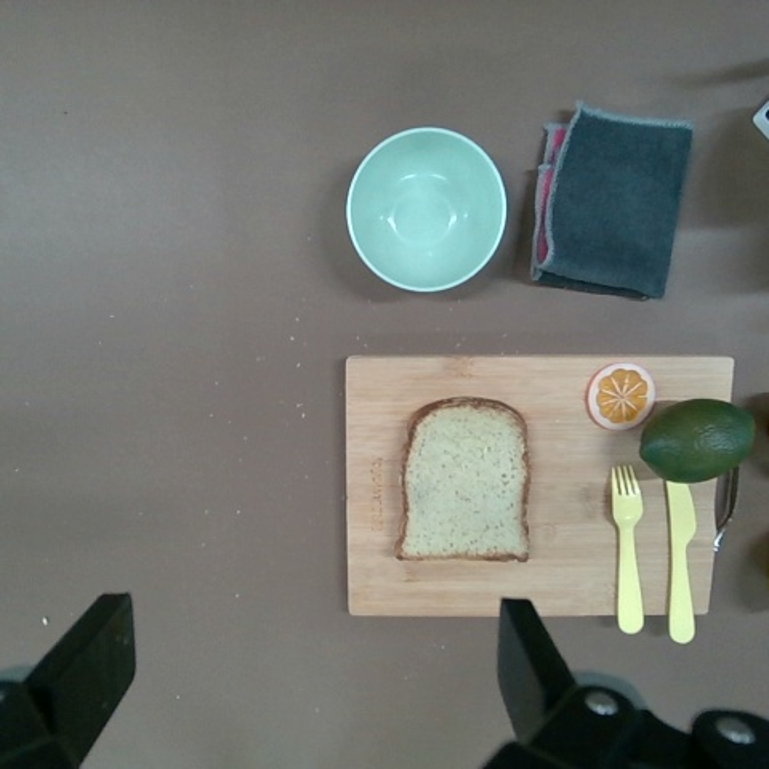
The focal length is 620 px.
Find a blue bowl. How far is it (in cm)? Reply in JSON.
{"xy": [428, 207], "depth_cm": 50.4}
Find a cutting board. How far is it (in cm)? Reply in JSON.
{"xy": [567, 577], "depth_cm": 55.9}
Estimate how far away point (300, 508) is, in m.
0.57
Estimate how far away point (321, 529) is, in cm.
57.0
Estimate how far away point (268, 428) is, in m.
0.55
